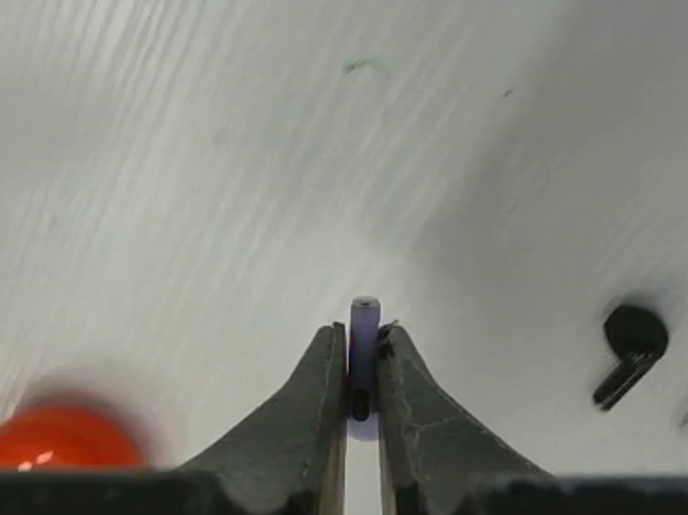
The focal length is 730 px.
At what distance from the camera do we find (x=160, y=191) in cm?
18.5

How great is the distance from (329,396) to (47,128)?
116mm

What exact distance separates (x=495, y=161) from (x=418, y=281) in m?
0.037

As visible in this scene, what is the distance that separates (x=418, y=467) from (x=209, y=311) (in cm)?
12.8

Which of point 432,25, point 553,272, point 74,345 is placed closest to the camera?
point 432,25

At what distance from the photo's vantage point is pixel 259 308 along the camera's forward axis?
196 mm

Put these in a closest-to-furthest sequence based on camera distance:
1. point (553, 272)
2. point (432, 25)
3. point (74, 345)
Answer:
point (432, 25) → point (553, 272) → point (74, 345)

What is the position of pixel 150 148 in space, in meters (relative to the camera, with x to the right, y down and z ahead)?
(-0.047, -0.027, 0.181)

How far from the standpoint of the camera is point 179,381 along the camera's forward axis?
0.208m

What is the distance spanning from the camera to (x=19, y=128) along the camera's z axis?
182 millimetres

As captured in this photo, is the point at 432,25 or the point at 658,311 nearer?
the point at 432,25

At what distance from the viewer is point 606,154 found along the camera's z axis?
6.77 inches

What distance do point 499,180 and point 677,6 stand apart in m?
0.055

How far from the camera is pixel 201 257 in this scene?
0.192 meters

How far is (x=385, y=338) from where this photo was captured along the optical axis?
0.140m

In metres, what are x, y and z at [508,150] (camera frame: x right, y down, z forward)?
(0.040, -0.026, 0.174)

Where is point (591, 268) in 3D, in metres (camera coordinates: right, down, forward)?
(0.063, 0.003, 0.184)

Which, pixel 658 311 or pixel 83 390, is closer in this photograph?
pixel 658 311

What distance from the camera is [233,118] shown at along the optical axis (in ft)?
0.578

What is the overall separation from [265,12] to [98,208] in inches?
2.60

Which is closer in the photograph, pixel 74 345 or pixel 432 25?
pixel 432 25

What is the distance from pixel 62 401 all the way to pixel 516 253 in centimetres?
13.5

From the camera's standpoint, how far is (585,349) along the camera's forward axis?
0.193 m
